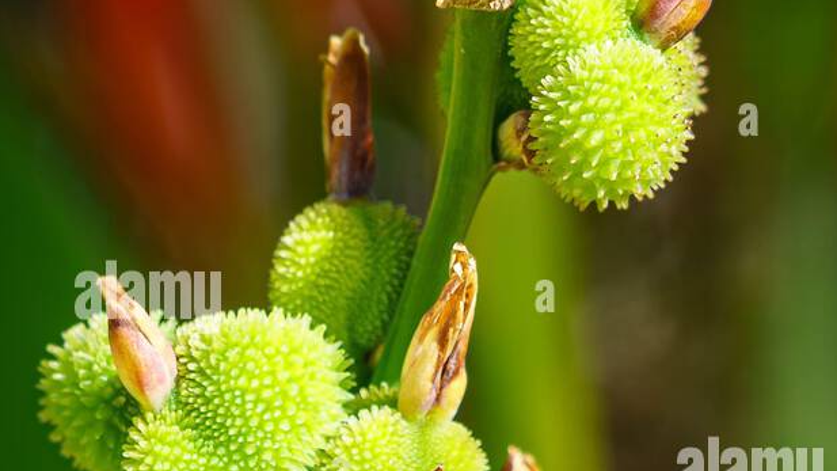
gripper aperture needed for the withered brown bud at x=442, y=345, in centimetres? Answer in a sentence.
The withered brown bud at x=442, y=345 is approximately 0.4 centimetres in width.
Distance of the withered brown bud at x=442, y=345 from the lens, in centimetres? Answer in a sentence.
The withered brown bud at x=442, y=345 sits 18.6 centimetres from the camera.
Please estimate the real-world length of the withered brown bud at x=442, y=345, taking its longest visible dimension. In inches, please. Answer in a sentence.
The longest visible dimension of the withered brown bud at x=442, y=345 is 0.5 inches.
